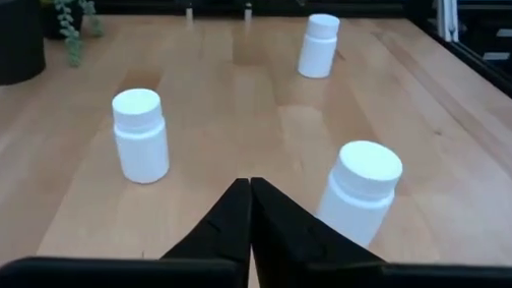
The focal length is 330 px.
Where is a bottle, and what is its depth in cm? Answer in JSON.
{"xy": [139, 122], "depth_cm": 23.6}
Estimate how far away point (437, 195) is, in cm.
25.9
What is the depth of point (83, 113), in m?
0.35
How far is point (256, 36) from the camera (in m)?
0.52
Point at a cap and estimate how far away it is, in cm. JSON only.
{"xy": [367, 169], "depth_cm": 18.3}
